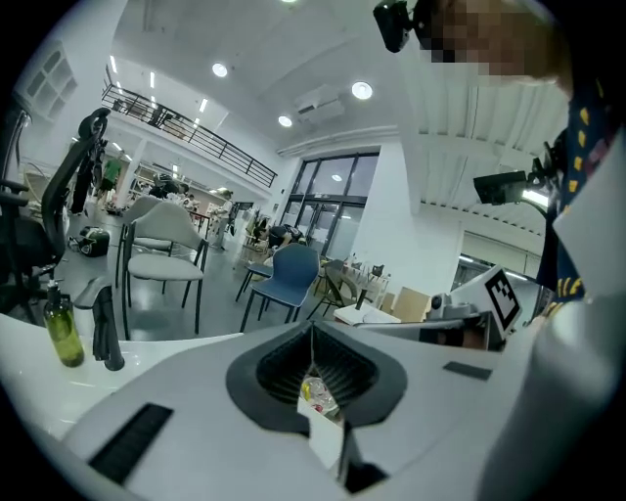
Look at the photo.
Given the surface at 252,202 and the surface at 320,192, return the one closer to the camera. the surface at 320,192
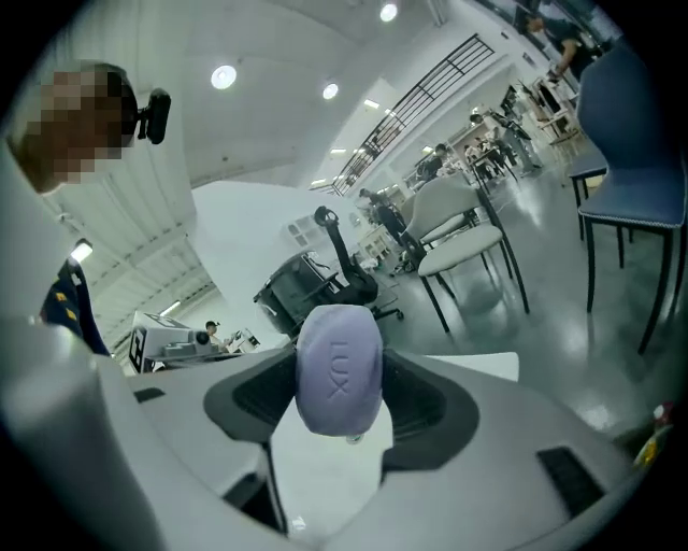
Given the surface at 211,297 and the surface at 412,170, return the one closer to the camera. the surface at 211,297
